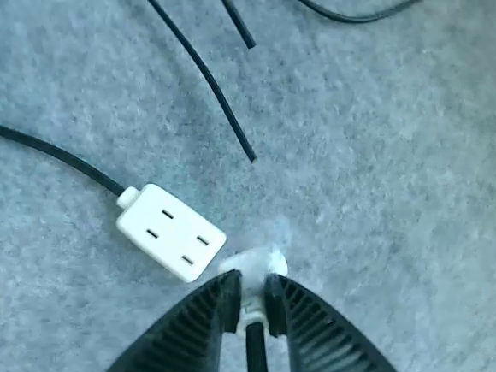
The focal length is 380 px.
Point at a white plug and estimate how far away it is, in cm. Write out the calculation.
Pixel: (160, 224)
Edge pixels: (121, 195), (209, 261)
Span in pixels = sqrt((209 - 121)^2 + (261 - 195)^2) = 110 px
True span ≈ 5.6 cm
Depth = focal length * true span / span in pixels = 380 * 5.6 / 110 = 19.3 cm
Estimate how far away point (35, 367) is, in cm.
19.4
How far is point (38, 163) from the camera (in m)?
0.197
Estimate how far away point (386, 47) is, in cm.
23.8
